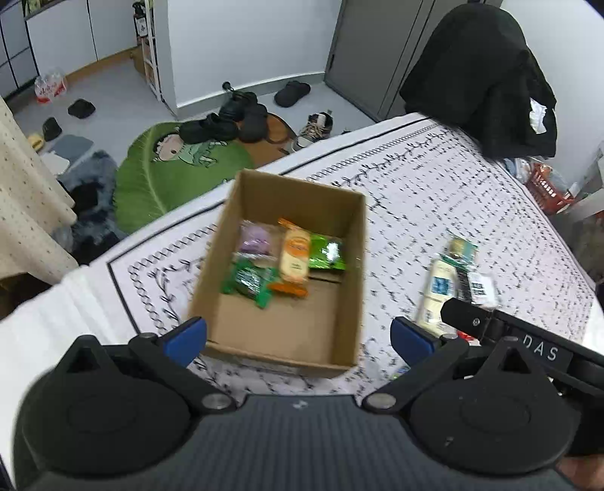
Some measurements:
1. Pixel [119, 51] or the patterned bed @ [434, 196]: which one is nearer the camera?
the patterned bed @ [434, 196]
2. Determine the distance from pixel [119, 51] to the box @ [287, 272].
240.4 cm
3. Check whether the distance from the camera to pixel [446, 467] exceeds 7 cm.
nope
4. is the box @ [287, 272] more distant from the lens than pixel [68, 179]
nope
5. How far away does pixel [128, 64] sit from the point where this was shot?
147.5 cm
